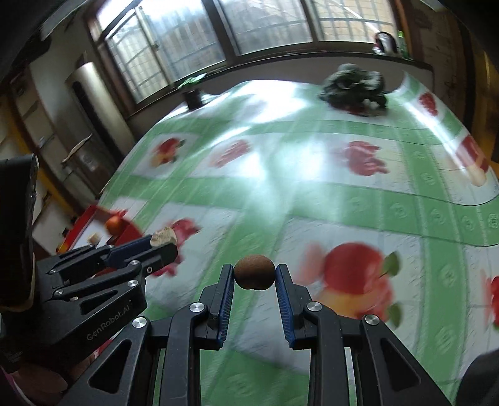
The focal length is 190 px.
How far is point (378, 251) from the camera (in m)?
0.143
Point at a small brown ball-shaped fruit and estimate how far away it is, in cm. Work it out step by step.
Position in the image: (253, 271)
Endpoints: (234, 272), (275, 272)
Span in pixels = 275 - 234 = 41 px
True span ≈ 2.5 cm
Depth = focal length × true span / span in pixels = 190 × 2.5 / 41 = 11.6 cm
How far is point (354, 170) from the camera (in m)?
0.215
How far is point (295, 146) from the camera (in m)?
0.284
